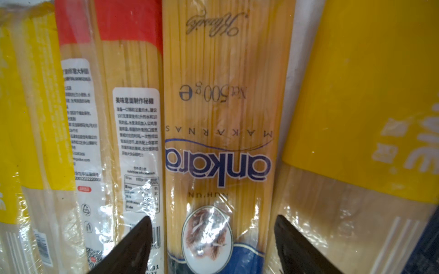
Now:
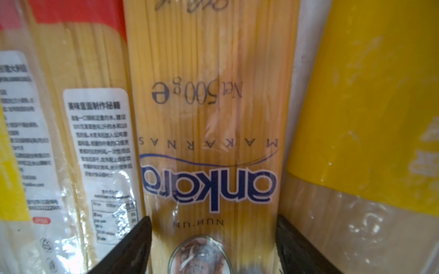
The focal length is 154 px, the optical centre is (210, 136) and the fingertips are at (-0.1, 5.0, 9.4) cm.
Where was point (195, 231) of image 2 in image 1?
[205, 201]
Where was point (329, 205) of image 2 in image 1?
[313, 186]
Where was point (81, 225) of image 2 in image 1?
[114, 194]
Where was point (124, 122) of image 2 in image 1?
[155, 114]
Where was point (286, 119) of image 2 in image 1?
[280, 116]
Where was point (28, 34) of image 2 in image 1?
[94, 47]
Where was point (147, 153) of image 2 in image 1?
[172, 138]
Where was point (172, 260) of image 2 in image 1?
[185, 224]
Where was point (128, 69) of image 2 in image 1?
[161, 74]
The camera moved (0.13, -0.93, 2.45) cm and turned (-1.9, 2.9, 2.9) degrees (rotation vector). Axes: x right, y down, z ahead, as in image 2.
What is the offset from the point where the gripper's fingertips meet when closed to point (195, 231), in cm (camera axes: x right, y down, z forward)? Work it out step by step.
In image 1: (205, 201)
Lens distortion: small
Corrected for the turn = (205, 201) rotated by (1.9, -2.9, -2.9) degrees = (200, 196)
Disparity in y = 196 − 231 = -35 px
Pixels from centre = 196 − 136 = 60 px
Depth = (focal length × move down − pixels from centre × move ahead) ÷ disparity = (154 × (-0.93) − 60 × 2.45) ÷ (-35) = (-143.22 − 147) ÷ (-35) = -290.22 ÷ (-35) = 8.3 cm
Right of the camera ≈ -0.8 cm
Down from the camera ≈ 4.8 cm
Offset = (right, down, depth) − fingertips = (-0.8, 4.8, 8.3) − (-0.1, 5.0, 9.4) = (-0.7, -0.2, -1.1) cm
Would closing now pinch that exact spot? yes
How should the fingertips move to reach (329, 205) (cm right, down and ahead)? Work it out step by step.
In image 1: (313, 186)
Lens distortion: small
Corrected for the turn = (313, 186) rotated by (1.9, -2.9, -2.9) degrees = (303, 174)
Disparity in y = 174 − 205 = -31 px
Pixels from centre = 174 − 136 = 38 px
Depth = (focal length × move down − pixels from centre × move ahead) ÷ disparity = (154 × (-0.93) − 38 × 2.45) ÷ (-31) = (-143.22 − 93.1) ÷ (-31) = -236.32 ÷ (-31) = 7.6 cm
Right of the camera ≈ 5.9 cm
Down from the camera ≈ 3.2 cm
Offset = (right, down, depth) − fingertips = (5.9, 3.2, 7.6) − (-0.1, 5.0, 9.4) = (6.0, -1.8, -1.8) cm
Would closing now pinch that exact spot? no
